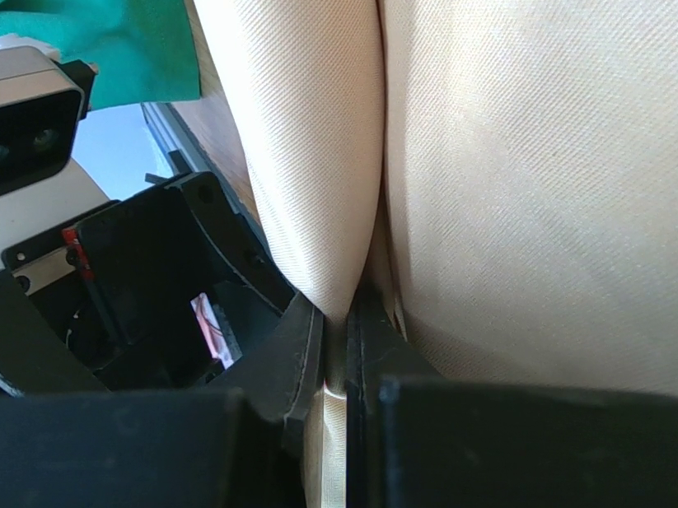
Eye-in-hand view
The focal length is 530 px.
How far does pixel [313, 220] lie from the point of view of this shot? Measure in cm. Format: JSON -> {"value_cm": 11.8}
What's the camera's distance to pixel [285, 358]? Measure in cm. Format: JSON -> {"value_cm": 9.2}
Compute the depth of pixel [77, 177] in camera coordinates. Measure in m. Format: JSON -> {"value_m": 0.204}
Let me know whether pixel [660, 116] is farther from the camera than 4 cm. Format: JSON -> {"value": true}
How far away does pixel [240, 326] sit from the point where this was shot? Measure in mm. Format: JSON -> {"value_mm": 214}
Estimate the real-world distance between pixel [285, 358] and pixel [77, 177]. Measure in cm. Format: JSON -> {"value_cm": 15.3}
